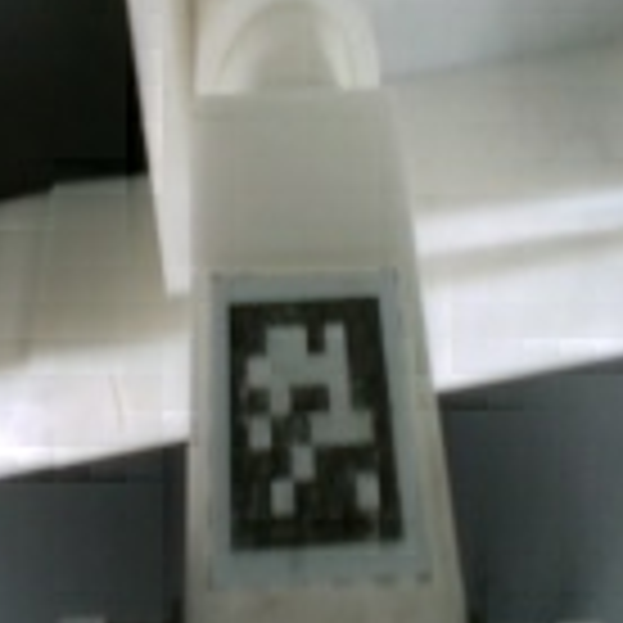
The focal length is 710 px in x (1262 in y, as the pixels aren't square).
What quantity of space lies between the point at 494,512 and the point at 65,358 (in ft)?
0.511

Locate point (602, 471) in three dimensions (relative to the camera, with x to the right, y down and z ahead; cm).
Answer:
(9.8, 3.0, 24.6)

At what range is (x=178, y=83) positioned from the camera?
4.34 inches

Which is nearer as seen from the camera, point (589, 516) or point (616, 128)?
point (616, 128)

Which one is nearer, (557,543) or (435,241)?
(435,241)

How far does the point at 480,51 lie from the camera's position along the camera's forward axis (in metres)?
0.162

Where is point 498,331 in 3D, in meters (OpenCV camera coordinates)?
(0.041, 0.003, 0.160)

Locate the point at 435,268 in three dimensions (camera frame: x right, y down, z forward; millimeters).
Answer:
(26, -5, 152)

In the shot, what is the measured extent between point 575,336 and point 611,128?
0.027 metres

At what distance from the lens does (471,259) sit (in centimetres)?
15.1

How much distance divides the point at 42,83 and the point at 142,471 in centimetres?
8.6

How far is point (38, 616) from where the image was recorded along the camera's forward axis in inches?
9.90

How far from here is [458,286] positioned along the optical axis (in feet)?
0.505

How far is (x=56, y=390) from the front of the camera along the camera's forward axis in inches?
6.08

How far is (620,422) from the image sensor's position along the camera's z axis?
0.234 meters

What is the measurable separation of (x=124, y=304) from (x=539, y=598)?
0.190 meters

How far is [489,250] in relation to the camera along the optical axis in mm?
151

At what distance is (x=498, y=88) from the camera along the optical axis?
6.37 inches

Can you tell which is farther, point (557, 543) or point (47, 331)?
point (557, 543)

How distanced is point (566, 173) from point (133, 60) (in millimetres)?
93

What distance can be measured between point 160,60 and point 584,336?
10.2cm
